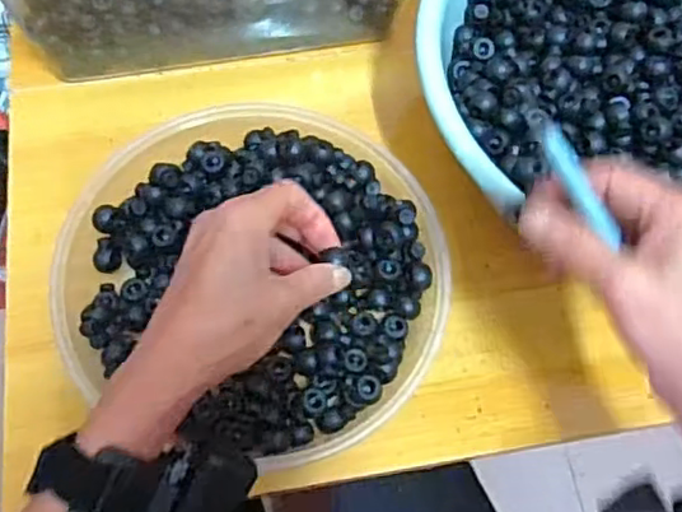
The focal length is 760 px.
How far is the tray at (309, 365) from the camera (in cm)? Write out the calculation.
Endpoints: (50, 288), (451, 288)
True size: about 24.8 cm
Size in pixels = 451 - 50 = 401 px
Depth = focal length * true size / size in pixels = 760 * 24.8 / 401 = 47.0 cm
